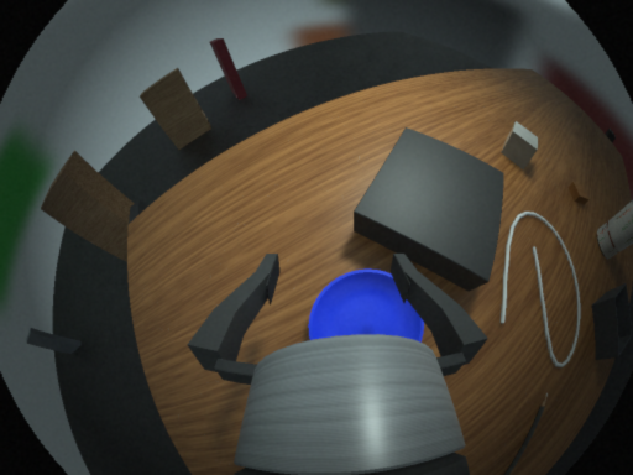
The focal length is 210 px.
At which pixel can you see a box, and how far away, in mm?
(435, 209), 185 mm

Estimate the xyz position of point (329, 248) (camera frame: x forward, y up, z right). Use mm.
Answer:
(233, -11, 14)

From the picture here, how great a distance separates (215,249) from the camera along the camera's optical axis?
256mm

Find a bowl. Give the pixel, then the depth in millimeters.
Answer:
(364, 308), 195 millimeters

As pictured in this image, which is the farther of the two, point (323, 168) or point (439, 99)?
point (439, 99)

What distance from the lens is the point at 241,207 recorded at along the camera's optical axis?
278 millimetres

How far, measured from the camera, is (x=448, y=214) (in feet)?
0.59

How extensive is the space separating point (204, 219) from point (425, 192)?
289mm

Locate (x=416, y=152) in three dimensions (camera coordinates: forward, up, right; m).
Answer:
(0.220, 0.100, 0.118)

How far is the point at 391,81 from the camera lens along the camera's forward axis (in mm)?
1882

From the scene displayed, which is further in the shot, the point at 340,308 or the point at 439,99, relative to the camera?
the point at 439,99

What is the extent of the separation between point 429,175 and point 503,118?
375 mm

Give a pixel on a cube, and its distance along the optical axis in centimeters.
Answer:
(519, 145), 21.3 centimeters

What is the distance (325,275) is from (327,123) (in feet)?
0.86

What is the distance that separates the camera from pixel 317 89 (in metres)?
1.94

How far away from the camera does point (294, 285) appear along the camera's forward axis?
0.724 ft

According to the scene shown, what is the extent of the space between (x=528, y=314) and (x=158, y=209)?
0.58 m

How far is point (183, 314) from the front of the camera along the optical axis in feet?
0.73

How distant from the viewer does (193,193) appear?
1.022ft

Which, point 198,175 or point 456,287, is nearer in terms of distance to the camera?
point 456,287
